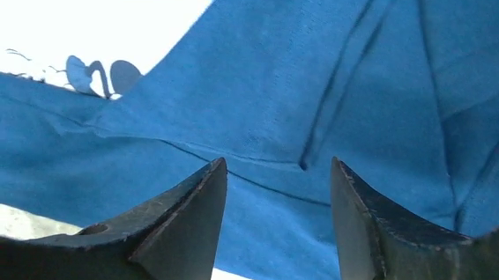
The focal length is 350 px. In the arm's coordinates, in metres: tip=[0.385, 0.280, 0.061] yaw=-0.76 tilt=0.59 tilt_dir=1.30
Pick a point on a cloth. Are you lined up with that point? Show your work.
Cloth: pixel (386, 42)
Spot straight below the gripper: (303, 132)
Gap right in the image ≈ 0.039 m
Gap up in the image ≈ 0.048 m
Image right, in the arm's axes = (cos(yaw), sin(yaw)) = (cos(-0.76), sin(-0.76)) = (0.725, -0.689)
Image up, in the arm's axes = (-sin(yaw), cos(yaw)) = (0.689, 0.725)
Move = gap right × image right + gap up × image up = 0.039 × (0.725, -0.689) + 0.048 × (0.689, 0.725) = (0.061, 0.008) m
Target = tip + move = (0.385, 0.280) + (0.061, 0.008) = (0.446, 0.288) m
Length of the move = √(0.061² + 0.008²) = 0.062 m
Lined up (within 0.02 m)? 0.062 ≥ 0.02, so no
